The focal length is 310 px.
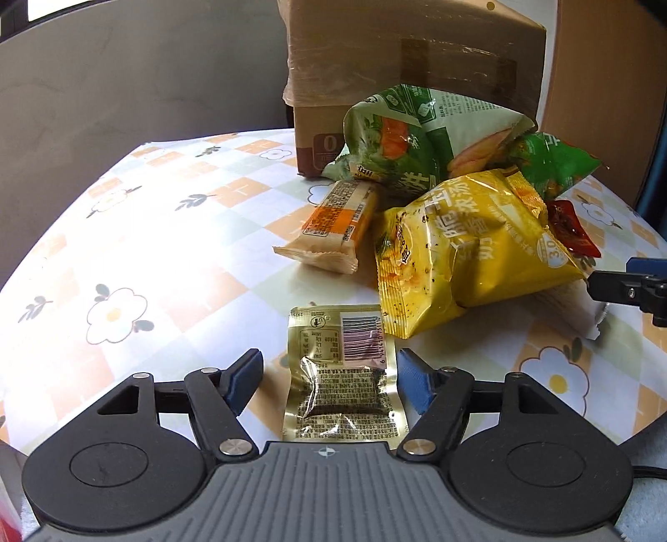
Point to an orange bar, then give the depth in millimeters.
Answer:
[333, 225], 202 millimeters

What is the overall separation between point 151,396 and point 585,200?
0.51m

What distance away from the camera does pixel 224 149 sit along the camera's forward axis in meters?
0.41

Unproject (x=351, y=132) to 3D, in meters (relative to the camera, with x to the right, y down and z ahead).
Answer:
(0.016, -0.099, 0.192)

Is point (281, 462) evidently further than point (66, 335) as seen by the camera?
No

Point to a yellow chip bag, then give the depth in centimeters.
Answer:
(466, 254), 15.1 centimeters

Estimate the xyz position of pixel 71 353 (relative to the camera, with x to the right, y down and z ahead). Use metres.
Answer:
(-0.174, 0.049, 0.155)

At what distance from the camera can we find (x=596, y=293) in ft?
0.44

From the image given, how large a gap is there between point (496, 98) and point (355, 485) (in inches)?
14.20

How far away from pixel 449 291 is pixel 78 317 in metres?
0.25

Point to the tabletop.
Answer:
[158, 249]

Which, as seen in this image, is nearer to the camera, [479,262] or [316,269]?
[479,262]

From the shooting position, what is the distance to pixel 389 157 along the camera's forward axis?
7.83 inches

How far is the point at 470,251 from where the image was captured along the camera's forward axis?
0.15 m

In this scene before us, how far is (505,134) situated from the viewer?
0.615 ft

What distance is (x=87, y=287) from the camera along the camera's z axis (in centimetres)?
20.2

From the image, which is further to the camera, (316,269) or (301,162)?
(301,162)

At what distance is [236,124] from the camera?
1219 mm

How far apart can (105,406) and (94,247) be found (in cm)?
25.0

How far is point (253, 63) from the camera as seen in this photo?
1.12 m

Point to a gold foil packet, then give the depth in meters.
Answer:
(341, 375), 0.139 meters
